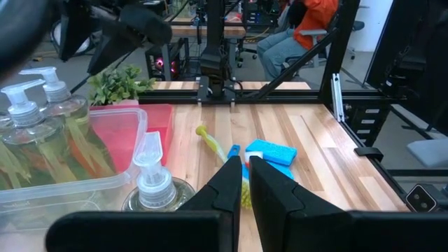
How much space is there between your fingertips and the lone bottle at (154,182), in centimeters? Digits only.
8.3
